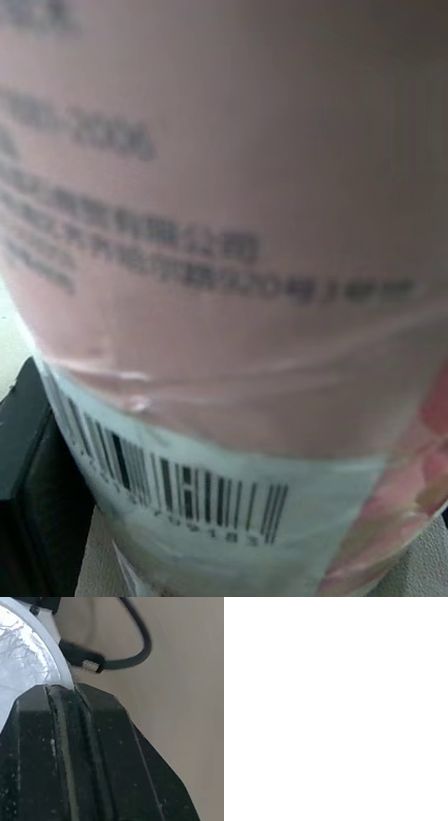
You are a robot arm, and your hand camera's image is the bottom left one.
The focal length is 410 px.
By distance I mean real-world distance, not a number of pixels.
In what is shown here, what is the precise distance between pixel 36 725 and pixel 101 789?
0.02 meters

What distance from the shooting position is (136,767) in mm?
66

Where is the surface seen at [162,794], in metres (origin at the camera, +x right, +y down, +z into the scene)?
(0.007, 0.013, 0.066)

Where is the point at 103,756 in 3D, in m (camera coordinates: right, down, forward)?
(-0.001, 0.007, 0.066)

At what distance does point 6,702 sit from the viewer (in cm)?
10.6

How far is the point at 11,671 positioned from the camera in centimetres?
10.4

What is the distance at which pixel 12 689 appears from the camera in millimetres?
105

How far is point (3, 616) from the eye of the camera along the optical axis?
0.335 ft

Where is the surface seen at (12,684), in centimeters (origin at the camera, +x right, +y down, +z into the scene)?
(-2.6, -0.6, 10.5)

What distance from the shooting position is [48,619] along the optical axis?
0.761ft

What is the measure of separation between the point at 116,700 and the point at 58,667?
0.91 inches

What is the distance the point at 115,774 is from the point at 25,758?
0.046ft

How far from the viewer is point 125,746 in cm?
6.9

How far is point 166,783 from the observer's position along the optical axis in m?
0.07

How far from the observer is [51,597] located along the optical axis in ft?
0.84
